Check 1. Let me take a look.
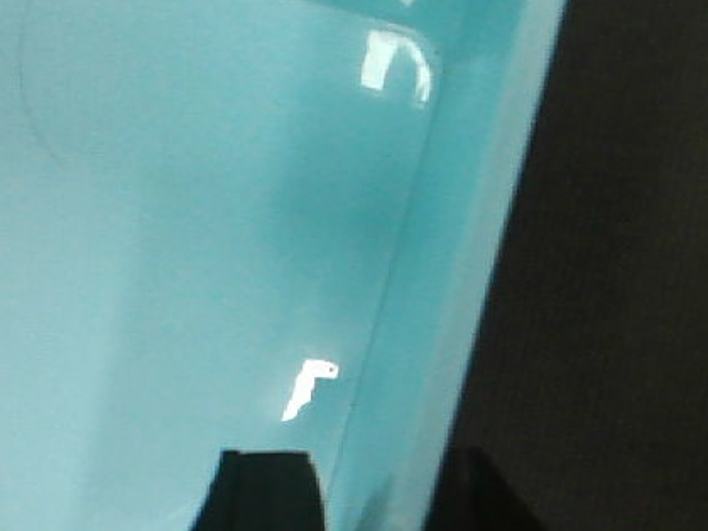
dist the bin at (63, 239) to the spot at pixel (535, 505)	125 mm
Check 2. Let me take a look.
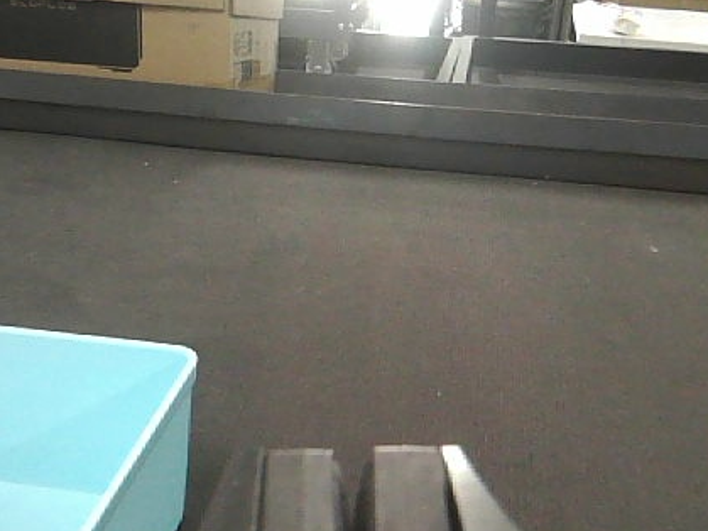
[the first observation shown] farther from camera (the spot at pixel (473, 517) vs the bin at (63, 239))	The bin at (63, 239)
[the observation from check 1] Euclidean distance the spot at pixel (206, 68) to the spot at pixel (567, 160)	88 mm
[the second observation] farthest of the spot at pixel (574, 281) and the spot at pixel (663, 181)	The spot at pixel (663, 181)
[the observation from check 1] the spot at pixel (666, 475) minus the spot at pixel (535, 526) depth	107 mm
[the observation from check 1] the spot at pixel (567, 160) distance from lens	205 mm
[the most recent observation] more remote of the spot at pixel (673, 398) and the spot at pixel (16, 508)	The spot at pixel (673, 398)
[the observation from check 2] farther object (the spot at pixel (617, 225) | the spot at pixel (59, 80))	The spot at pixel (59, 80)
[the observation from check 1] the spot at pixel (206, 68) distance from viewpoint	188 mm
